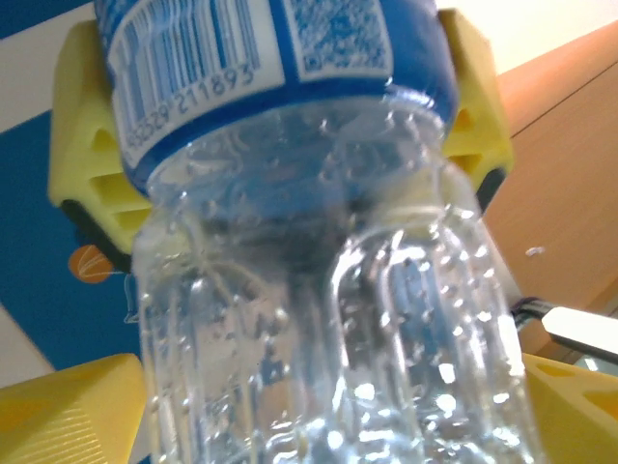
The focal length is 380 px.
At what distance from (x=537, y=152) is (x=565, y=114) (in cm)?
16.0

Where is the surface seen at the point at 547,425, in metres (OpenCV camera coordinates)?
(0.046, 0.037, 0.072)

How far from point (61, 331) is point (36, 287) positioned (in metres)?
0.076

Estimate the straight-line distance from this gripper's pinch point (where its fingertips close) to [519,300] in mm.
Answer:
856

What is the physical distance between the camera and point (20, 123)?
0.559m

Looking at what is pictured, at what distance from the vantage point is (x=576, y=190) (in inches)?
42.23

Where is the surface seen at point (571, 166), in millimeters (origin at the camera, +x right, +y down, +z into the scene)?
(749, -185, 1077)

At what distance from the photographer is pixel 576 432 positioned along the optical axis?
0.064m

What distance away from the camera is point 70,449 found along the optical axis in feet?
0.224

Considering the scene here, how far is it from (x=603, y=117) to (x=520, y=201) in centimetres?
40.6

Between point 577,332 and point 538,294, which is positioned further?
point 538,294

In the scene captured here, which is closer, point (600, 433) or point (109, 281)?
point (600, 433)

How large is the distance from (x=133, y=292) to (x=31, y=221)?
0.181 metres

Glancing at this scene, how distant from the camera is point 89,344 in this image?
23.33 inches

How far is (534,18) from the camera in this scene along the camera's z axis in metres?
1.513

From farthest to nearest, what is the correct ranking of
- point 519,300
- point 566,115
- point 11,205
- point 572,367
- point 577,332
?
point 566,115 → point 519,300 → point 577,332 → point 11,205 → point 572,367

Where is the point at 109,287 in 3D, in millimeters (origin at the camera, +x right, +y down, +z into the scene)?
(-318, 89, 600)

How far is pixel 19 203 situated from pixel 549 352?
0.993 m

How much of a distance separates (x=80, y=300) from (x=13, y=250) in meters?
0.118

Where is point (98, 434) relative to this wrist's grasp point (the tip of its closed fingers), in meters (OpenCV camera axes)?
(-0.045, 0.007, -0.017)

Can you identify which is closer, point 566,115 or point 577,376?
point 577,376

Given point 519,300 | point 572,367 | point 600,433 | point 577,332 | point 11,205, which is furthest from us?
point 519,300

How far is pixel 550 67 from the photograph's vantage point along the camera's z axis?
1158 mm

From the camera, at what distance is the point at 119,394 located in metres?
0.084

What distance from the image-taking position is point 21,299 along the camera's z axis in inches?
22.19

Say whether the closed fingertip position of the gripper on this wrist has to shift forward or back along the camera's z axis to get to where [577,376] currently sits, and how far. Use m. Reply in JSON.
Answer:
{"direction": "back", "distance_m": 0.018}

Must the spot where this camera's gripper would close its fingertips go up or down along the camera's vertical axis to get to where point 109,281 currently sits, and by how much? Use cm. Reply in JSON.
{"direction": "down", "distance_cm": 4.5}
